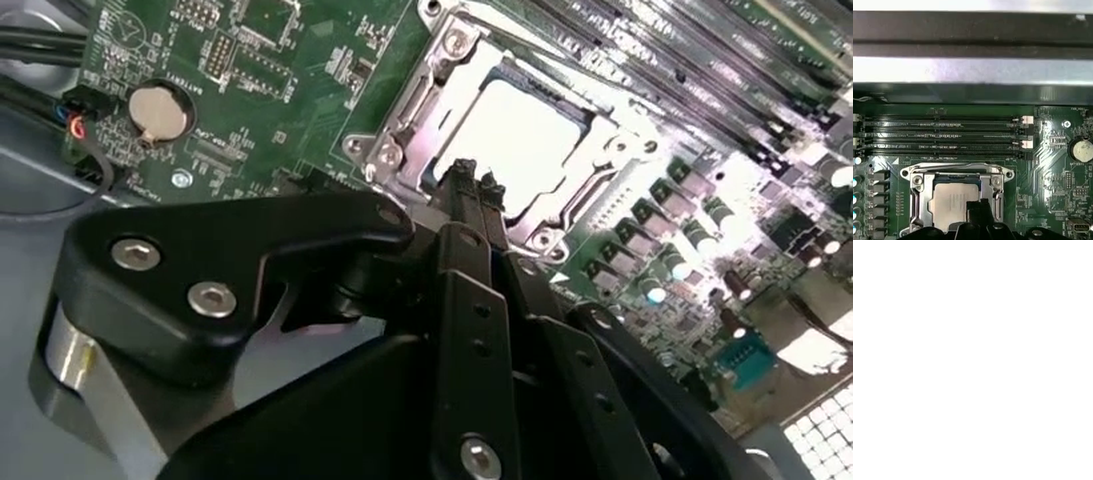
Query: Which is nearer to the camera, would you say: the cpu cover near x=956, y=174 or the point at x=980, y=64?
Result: point at x=980, y=64
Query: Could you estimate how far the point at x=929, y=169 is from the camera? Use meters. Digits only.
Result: 0.201
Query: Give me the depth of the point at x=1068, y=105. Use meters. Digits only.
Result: 0.204
